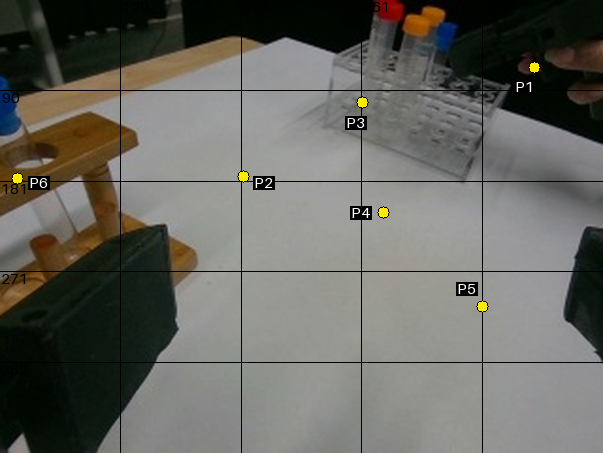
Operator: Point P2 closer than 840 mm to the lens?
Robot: Yes.
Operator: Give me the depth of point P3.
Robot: About 396 mm.
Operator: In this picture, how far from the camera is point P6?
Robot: About 184 mm.
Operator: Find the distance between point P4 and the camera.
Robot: About 330 mm.
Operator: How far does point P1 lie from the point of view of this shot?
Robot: About 336 mm.
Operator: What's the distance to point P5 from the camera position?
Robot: About 263 mm.
